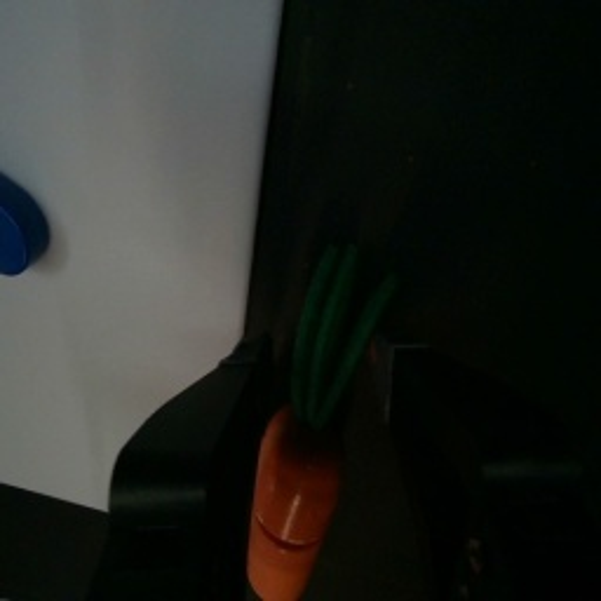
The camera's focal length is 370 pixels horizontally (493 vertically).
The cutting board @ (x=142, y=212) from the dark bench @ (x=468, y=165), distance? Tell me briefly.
Looks like 123mm.
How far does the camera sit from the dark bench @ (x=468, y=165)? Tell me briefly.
I'd estimate 128mm.
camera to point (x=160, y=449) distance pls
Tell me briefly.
Around 74mm.
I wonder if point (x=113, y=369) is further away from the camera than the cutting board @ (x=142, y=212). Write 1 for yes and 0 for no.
1
